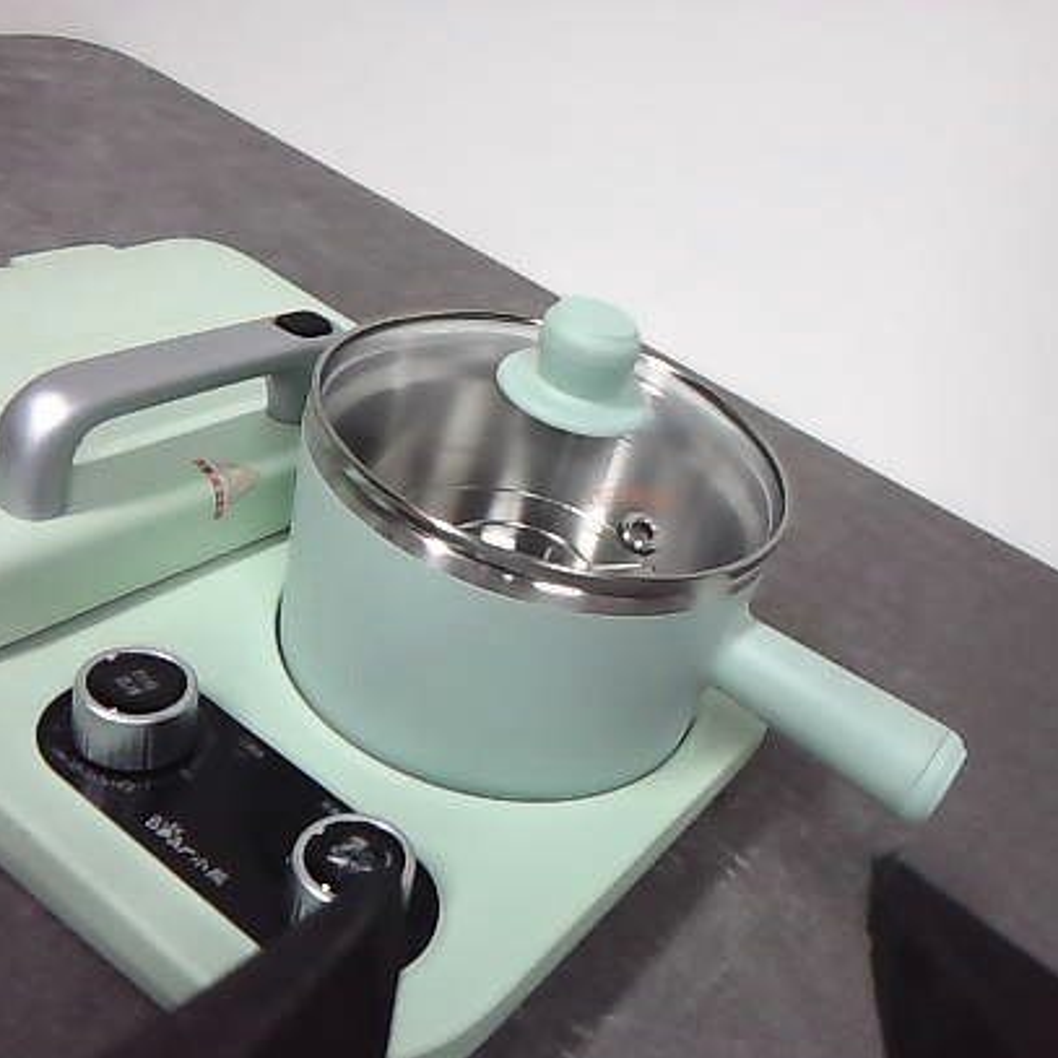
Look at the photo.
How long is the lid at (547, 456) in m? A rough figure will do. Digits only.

0.16

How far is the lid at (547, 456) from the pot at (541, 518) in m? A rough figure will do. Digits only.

0.03

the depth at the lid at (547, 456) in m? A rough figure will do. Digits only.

0.39

